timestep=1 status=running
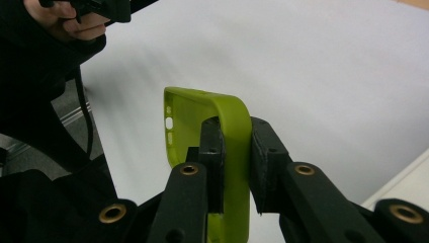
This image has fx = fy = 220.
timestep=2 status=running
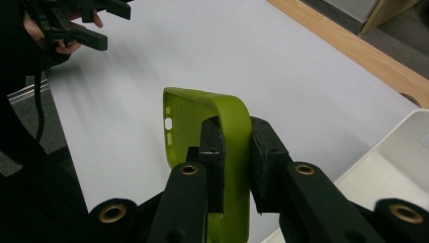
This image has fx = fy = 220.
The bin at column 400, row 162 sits 291 millimetres from the camera.
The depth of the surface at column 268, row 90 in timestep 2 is 380 millimetres.
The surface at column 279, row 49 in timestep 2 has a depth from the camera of 434 millimetres.
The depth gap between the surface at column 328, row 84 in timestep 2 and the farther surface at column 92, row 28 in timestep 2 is 104 millimetres.
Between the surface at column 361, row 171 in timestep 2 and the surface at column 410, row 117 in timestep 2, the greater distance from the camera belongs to the surface at column 361, row 171 in timestep 2.
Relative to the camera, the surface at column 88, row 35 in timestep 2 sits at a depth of 294 millimetres.
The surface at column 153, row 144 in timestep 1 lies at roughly 298 millimetres from the camera.
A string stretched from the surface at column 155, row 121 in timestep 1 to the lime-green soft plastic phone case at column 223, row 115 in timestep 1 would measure 247 millimetres.
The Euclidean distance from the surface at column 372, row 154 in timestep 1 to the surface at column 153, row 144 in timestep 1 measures 257 millimetres.
